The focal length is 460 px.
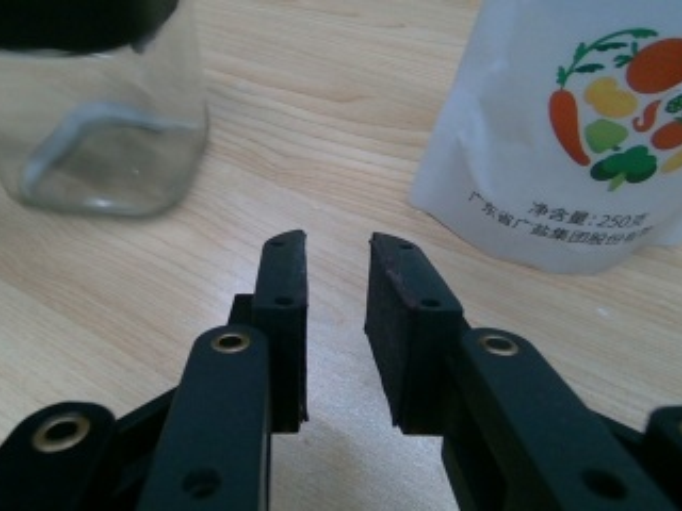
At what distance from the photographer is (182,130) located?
0.586ft

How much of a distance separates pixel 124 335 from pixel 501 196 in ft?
0.419

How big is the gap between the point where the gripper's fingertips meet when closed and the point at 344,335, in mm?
41

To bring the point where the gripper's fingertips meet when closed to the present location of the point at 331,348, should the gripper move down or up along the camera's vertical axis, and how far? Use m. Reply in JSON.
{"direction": "down", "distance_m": 0.025}

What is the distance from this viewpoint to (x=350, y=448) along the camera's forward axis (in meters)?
0.122

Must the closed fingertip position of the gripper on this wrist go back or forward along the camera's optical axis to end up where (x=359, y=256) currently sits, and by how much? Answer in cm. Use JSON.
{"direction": "forward", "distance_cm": 5.7}

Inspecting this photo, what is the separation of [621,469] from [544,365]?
0.061 ft

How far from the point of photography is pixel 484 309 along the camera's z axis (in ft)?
0.517

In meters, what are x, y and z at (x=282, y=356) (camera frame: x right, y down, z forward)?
(-0.010, 0.017, 0.075)

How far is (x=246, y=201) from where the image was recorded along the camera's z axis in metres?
0.181

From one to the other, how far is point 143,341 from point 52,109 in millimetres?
84

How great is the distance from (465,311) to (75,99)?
0.147 m

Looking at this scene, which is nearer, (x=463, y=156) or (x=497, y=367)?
(x=497, y=367)

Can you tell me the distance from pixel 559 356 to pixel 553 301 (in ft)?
0.072

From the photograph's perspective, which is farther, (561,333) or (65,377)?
(561,333)

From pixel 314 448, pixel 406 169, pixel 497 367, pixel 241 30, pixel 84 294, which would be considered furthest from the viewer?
pixel 241 30

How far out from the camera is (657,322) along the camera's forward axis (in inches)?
6.36

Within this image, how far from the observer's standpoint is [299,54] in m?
0.269

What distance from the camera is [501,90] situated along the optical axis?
13.9 centimetres

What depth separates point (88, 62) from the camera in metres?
0.137

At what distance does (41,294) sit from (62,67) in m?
0.073

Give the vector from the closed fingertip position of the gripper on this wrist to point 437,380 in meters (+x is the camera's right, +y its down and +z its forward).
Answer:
(0.018, 0.017, -0.033)

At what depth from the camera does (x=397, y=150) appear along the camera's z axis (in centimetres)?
21.3

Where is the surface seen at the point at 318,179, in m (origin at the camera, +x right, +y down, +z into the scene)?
(-0.010, -0.032, 0.194)

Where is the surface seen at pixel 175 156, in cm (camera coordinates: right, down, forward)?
(-6.6, -4.0, 17.7)

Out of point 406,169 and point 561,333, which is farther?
point 406,169

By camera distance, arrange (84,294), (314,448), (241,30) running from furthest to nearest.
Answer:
(241,30), (84,294), (314,448)
